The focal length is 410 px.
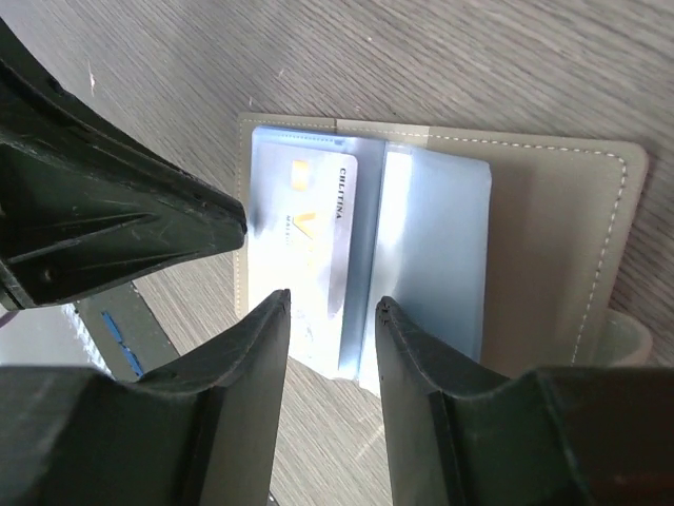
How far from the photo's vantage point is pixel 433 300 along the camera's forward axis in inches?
5.27

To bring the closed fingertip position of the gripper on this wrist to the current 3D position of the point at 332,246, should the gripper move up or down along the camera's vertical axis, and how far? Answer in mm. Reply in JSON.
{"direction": "up", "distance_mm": 20}

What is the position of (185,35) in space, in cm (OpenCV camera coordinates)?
(-7.7, -11.0, 20.7)

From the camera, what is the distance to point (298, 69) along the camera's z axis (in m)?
0.166

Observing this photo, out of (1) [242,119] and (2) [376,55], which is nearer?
(2) [376,55]

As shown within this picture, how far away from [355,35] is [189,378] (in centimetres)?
12.9

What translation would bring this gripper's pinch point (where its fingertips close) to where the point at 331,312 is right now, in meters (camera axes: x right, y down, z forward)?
(0.000, 0.005, 0.009)

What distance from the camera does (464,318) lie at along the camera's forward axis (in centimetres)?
13.0

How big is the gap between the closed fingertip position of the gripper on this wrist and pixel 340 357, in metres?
0.026

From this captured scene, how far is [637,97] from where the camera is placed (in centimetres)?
10.1

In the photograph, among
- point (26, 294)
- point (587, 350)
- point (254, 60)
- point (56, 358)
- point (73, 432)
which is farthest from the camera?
point (56, 358)

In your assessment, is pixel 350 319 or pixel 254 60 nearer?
pixel 350 319

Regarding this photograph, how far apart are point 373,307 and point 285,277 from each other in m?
0.041

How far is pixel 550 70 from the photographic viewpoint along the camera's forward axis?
111 mm

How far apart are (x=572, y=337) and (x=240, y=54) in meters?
0.173

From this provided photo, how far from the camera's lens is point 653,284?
0.347 feet

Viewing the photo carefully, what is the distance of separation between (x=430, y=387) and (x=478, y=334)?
70mm

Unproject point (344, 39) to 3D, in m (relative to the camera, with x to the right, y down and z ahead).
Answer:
(0.002, -0.078, 0.150)

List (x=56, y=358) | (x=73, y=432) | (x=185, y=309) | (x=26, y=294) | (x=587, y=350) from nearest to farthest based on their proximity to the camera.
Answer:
1. (x=73, y=432)
2. (x=587, y=350)
3. (x=26, y=294)
4. (x=185, y=309)
5. (x=56, y=358)

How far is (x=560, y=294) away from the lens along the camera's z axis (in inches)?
4.72

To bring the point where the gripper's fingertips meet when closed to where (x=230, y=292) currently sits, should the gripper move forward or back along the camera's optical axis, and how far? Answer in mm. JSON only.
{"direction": "forward", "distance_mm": 75}

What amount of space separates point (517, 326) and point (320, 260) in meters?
0.072

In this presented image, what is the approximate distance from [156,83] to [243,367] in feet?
0.688

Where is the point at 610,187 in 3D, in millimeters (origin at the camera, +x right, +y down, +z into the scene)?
(72, -17, 108)

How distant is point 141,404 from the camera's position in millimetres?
43

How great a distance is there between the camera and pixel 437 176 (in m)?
0.128

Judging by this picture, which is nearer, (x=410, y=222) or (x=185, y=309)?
(x=410, y=222)
